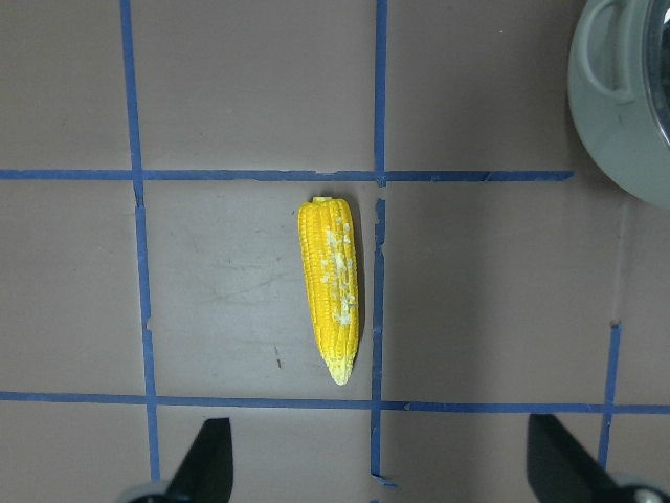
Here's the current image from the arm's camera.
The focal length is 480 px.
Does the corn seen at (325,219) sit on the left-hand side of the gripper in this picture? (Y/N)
Y
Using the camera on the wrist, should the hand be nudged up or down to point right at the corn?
Up
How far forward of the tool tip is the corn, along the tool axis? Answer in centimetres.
29.6cm
